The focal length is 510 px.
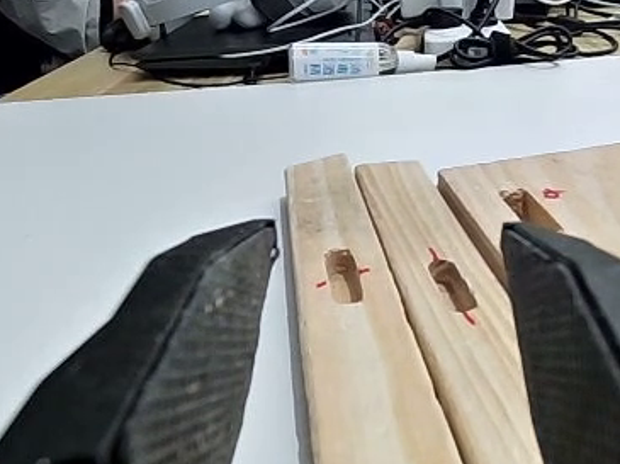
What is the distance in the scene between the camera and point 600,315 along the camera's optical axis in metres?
0.059

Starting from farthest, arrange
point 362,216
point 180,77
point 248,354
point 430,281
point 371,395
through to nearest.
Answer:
point 180,77, point 362,216, point 430,281, point 371,395, point 248,354

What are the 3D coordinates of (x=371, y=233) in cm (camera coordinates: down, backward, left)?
(0.1, -20.7, -2.5)

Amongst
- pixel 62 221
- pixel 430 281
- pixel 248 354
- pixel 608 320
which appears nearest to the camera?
pixel 608 320

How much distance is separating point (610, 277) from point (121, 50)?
74.8cm

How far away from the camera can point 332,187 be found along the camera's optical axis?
0.247m

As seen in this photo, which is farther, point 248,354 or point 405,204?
point 405,204

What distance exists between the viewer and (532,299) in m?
0.080

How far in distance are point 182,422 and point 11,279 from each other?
0.732 ft

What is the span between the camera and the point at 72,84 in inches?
23.21

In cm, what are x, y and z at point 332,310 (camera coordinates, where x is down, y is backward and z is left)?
(2.6, -17.1, -0.7)

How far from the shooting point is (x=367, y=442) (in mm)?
127

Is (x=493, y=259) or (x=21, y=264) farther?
(x=21, y=264)

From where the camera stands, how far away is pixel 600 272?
0.216 ft

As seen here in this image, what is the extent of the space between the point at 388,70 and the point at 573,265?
44.7cm

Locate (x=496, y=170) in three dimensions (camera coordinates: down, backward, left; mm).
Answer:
(-29, -232, -88)

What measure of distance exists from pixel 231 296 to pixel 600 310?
5.3 cm

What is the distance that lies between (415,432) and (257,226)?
6.9 centimetres

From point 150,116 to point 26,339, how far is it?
255mm

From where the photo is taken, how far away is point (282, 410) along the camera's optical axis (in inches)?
6.53

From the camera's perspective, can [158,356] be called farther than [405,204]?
No

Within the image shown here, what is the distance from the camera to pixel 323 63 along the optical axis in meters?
0.470

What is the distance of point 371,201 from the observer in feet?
0.757
